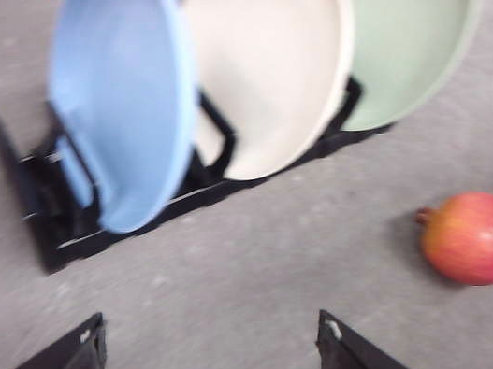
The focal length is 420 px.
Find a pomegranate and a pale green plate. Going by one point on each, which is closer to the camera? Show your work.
Pomegranate: pixel (460, 235), depth ≈ 35.6 cm
Pale green plate: pixel (413, 42), depth ≈ 41.9 cm
Depths: 35.6 < 41.9
Closer to the camera: pomegranate
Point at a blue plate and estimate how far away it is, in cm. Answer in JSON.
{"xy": [122, 83], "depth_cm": 35.2}
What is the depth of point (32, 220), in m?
0.298
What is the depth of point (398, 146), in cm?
49.1
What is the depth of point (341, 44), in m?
0.313
